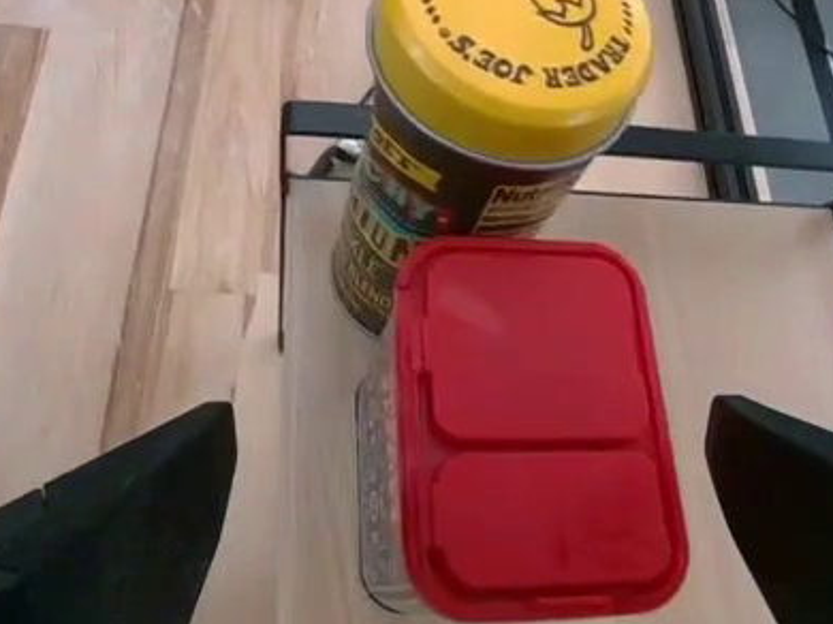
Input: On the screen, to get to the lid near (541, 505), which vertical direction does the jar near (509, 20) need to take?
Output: Down.
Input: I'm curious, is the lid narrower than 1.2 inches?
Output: Nope.
